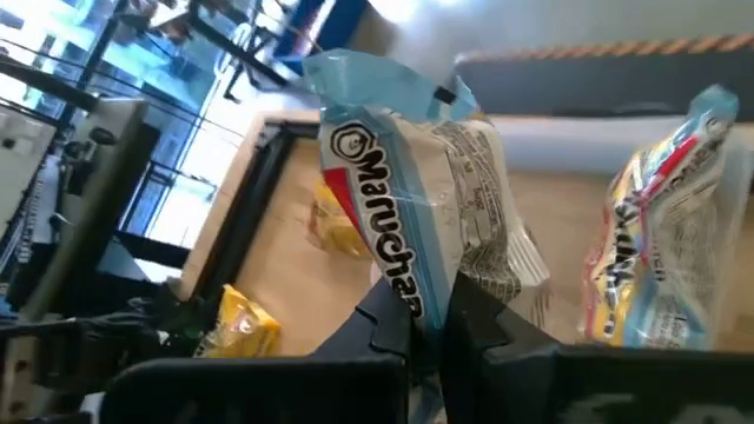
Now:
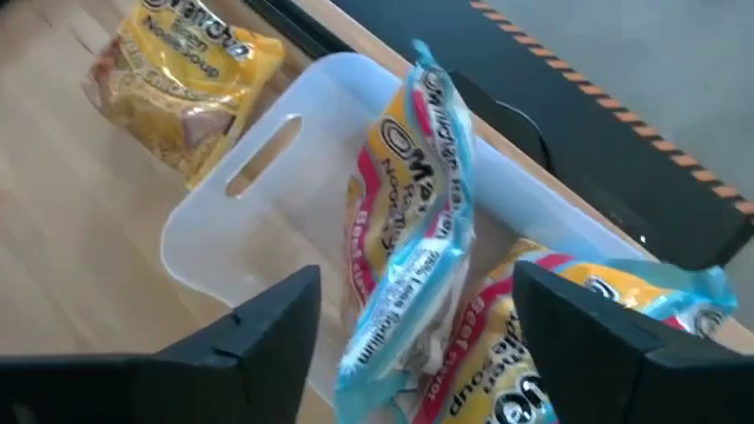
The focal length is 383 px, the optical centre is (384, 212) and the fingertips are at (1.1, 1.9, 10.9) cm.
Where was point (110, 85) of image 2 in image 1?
[319, 230]
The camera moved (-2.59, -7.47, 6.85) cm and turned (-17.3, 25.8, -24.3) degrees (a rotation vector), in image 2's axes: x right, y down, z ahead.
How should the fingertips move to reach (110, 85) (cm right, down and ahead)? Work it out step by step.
In image 1: (319, 230)
Lens distortion: small
Corrected for the turn = (319, 230) rotated by (17.3, -25.8, 24.3) degrees = (134, 25)
Shift in y = 25 - 85 = -60 px
Pixels from centre = 25 - 212 = -187 px
Depth = (focal length · move down - pixels from centre · move ahead) / shift = (383 · (-7.47) - (-187) · 6.85) / (-60) = (-2861.01 - (-1280.95)) / (-60) = -1580.06 / (-60) = 26.3 cm
Right of the camera ≈ -19.1 cm
Down from the camera ≈ -8.9 cm
From the fingertips = (right, down, depth) - fingertips = (-19.1, -8.9, 26.3) - (1.1, 1.9, 10.9) = (-20.2, -10.8, 15.4) cm
If I closed now, would that point be between the fingertips? no
